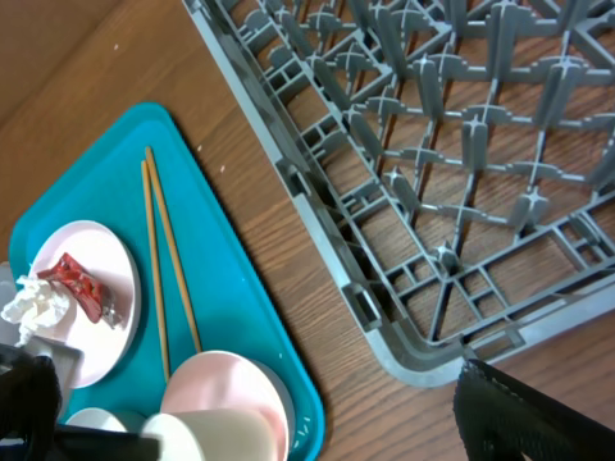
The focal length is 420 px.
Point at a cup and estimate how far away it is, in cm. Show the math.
Pixel: (223, 434)
Edges: (142, 434), (272, 434)
Size in the image = 272 - 142 = 130 px
Real size ≈ 9.5 cm
Distance = focal length × real size / size in the image = 420 × 9.5 / 130 = 30.7 cm
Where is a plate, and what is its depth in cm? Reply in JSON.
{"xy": [217, 382], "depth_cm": 35.5}
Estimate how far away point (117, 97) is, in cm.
52.2
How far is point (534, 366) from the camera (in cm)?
28.0
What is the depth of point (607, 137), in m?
0.275
